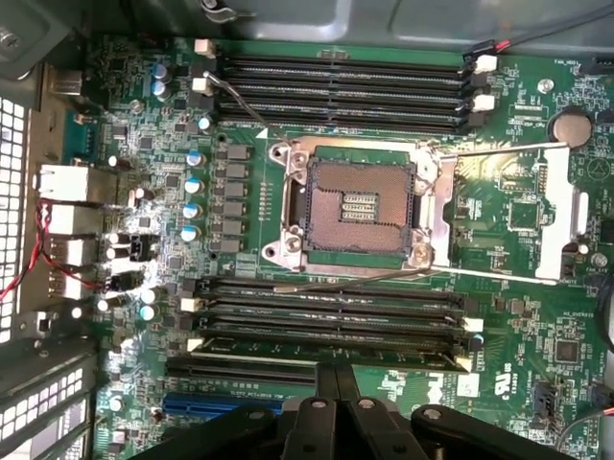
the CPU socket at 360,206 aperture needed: 5.8 centimetres
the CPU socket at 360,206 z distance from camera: 21.0 centimetres
